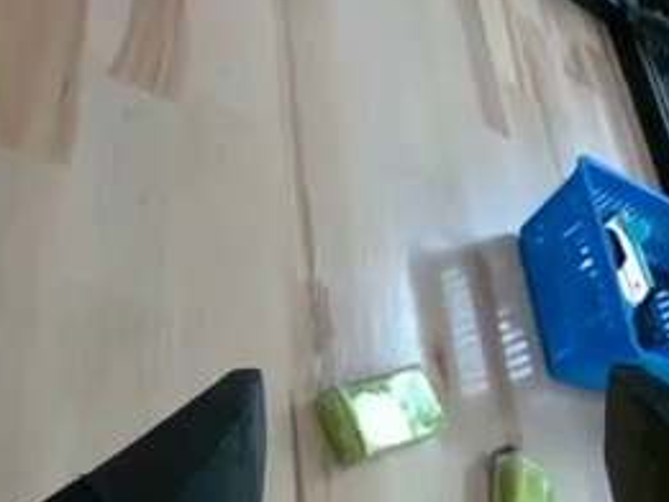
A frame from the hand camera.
the spot at pixel (x=449, y=165) or the spot at pixel (x=257, y=162) in front	the spot at pixel (x=257, y=162)
distance from the spot at pixel (x=483, y=229) to the spot at pixel (x=457, y=413)	117 mm
the spot at pixel (x=483, y=229) z-depth	441 mm
the spot at pixel (x=447, y=300) depth from viewpoint	393 mm
the spot at pixel (x=26, y=216) depth value	273 mm
lens-to-spot at pixel (x=365, y=277) distance	362 mm
lens-to-spot at pixel (x=457, y=413) distance	361 mm
